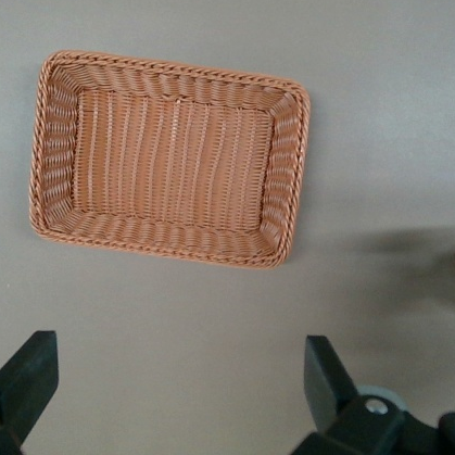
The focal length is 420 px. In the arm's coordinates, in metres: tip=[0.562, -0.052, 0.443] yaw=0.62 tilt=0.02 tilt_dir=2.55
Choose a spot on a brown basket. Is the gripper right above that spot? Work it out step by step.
Brown basket: at (165, 159)
Where the gripper would land: (204, 221)
Error right in the image ≈ -0.052 m
Error up in the image ≈ 0.089 m
Image right, in the arm's axes = (cos(yaw), sin(yaw)) = (cos(0.62), sin(0.62)) = (0.814, 0.581)
Image up, in the arm's axes = (-sin(yaw), cos(yaw)) = (-0.581, 0.814)
Move = error right × image right + error up × image up = -0.052 × (0.814, 0.581) + 0.089 × (-0.581, 0.814) = (-0.094, 0.042) m
New position = tip + move = (0.562, -0.052) + (-0.094, 0.042) = (0.468, -0.010) m
Length of the move = √((-0.094)² + 0.042²) = 0.103 m
Lined up (within 0.02 m)? 0.103 ≥ 0.02, so no
